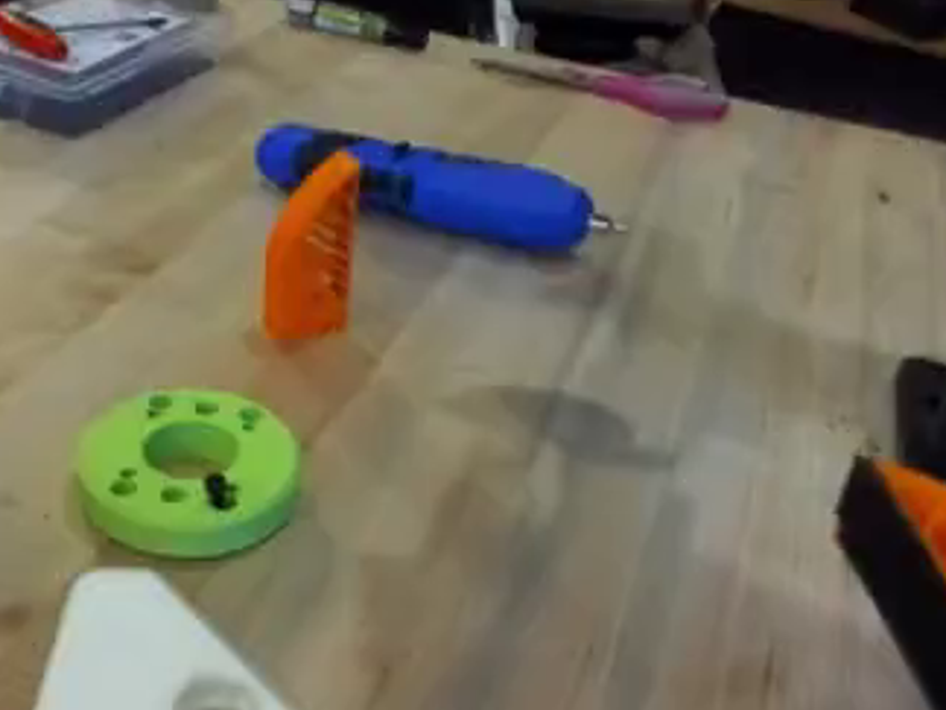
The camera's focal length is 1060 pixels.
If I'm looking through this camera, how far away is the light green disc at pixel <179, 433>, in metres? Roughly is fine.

approx. 0.44 metres

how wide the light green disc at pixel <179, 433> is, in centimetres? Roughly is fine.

approx. 9 centimetres

